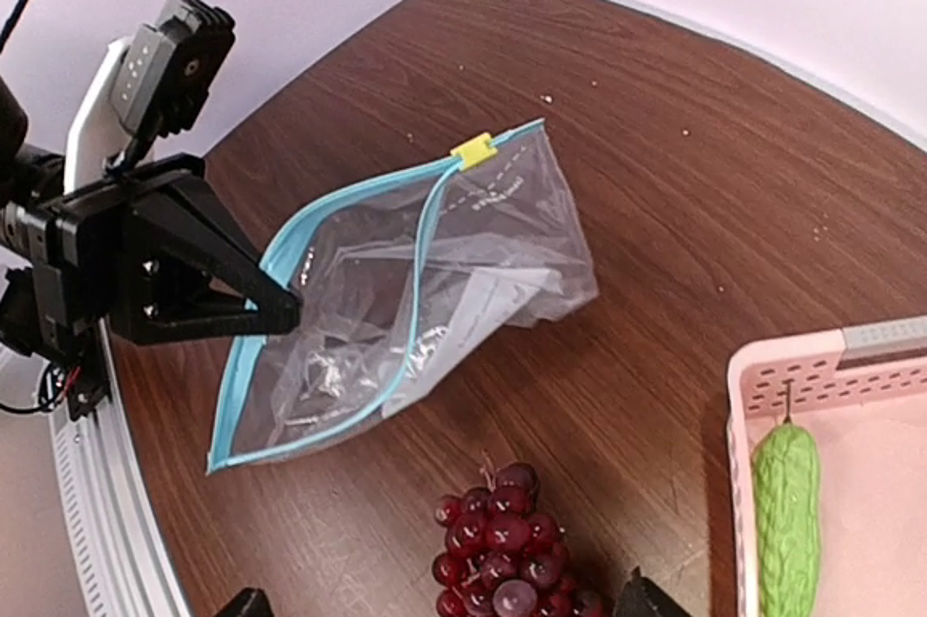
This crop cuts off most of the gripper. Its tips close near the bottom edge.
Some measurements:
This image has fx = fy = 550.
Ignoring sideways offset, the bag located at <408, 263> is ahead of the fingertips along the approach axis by 0.14 m.
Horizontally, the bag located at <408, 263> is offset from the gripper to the left.
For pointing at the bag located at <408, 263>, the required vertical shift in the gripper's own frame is up.
